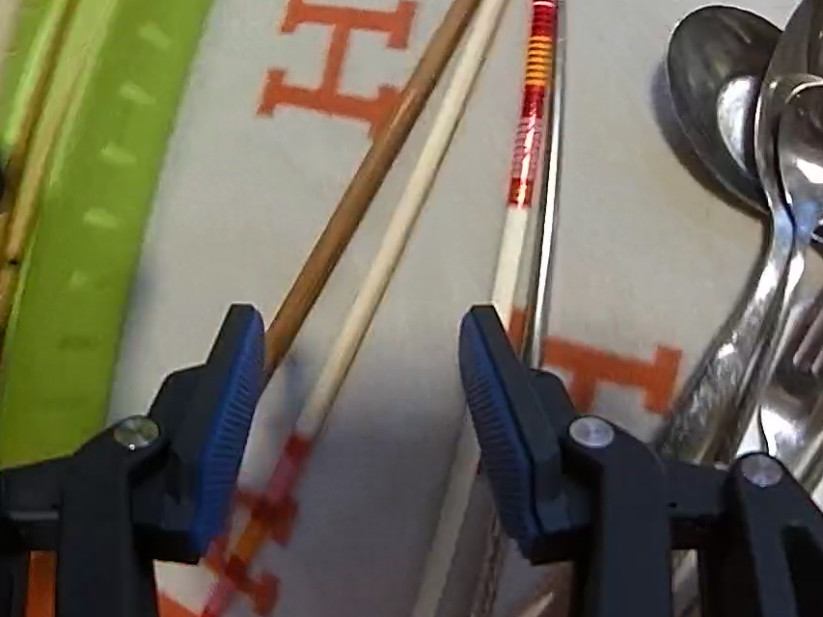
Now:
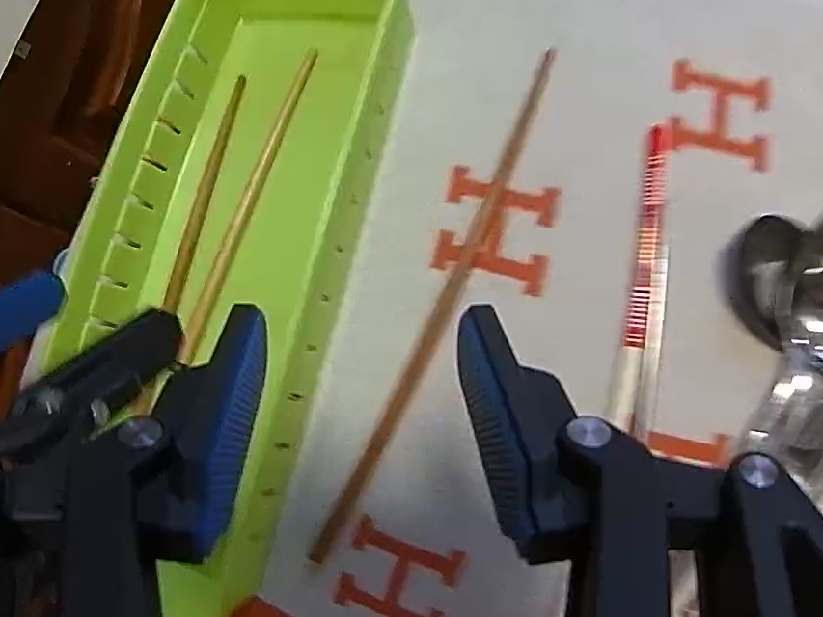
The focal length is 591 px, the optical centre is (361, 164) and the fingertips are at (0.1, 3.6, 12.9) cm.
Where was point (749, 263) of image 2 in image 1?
[692, 75]
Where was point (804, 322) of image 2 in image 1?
[787, 166]
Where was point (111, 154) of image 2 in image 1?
out of view
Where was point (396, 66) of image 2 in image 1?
out of view
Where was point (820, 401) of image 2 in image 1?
[821, 296]
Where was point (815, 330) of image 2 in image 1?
[808, 181]
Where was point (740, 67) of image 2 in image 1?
out of view
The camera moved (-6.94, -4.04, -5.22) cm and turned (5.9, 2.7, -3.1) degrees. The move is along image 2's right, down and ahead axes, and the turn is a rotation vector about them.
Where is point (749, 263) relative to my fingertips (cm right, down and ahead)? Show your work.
In image 1: (692, 75)
Lens distortion: too large to triangulate
Depth by eye ~ 18.2 cm
Right of the camera ~ 14.3 cm
Down from the camera ~ 3.7 cm
Offset = (right, down, depth) - fingertips = (14.3, 3.7, 18.2) - (0.1, 3.6, 12.9) = (14.2, 0.1, 5.3) cm
Is that point where the fingertips would close? no
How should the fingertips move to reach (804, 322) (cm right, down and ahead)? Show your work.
In image 1: (787, 166)
Lens distortion: too large to triangulate
Depth by eye ~ 16.6 cm
Right of the camera ~ 16.3 cm
Down from the camera ~ 5.8 cm
Offset = (right, down, depth) - fingertips = (16.3, 5.8, 16.6) - (0.1, 3.6, 12.9) = (16.2, 2.2, 3.7) cm
Is that point where the fingertips would close? no
